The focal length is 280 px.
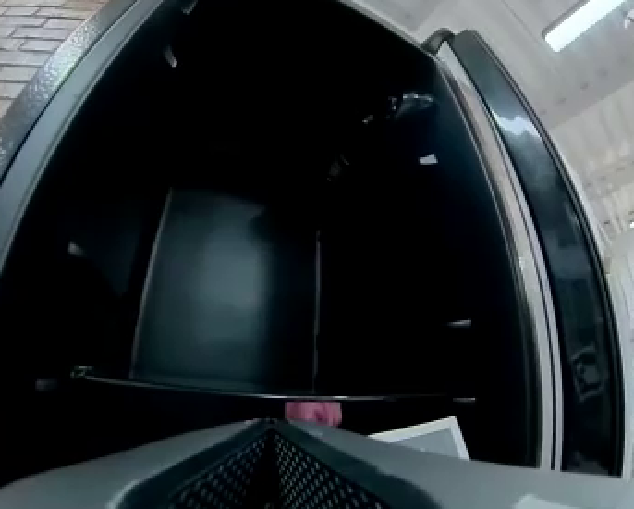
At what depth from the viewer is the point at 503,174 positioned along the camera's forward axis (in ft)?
0.859

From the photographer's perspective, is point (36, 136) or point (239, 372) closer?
point (36, 136)

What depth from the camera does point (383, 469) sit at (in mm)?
63

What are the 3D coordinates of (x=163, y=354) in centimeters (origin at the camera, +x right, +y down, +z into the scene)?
(-20.5, 13.4, 32.4)

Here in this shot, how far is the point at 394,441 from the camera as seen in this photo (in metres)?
0.144

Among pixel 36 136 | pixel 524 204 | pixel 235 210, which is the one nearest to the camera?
pixel 36 136

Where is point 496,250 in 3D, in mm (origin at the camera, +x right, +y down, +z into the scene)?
(164, -6, 241)

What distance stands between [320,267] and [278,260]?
0.262 feet

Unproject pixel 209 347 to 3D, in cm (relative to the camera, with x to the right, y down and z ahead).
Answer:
(-15.0, 13.1, 36.1)

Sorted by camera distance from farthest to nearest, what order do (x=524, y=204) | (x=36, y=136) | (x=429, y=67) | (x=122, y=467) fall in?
(x=429, y=67), (x=524, y=204), (x=36, y=136), (x=122, y=467)

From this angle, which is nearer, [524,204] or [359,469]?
[359,469]

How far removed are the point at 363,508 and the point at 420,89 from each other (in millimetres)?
429

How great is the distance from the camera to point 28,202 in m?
0.067

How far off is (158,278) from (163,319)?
0.197 feet

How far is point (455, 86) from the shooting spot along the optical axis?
1.094 feet

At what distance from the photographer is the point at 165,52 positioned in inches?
7.54

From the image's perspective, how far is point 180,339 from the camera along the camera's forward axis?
1.125 ft

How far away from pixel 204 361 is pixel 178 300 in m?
0.096

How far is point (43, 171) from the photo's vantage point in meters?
0.074

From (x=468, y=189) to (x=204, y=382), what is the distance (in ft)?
1.313

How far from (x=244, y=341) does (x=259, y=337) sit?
0.95 inches

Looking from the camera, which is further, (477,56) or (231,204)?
(231,204)

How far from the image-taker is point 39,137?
0.244 ft
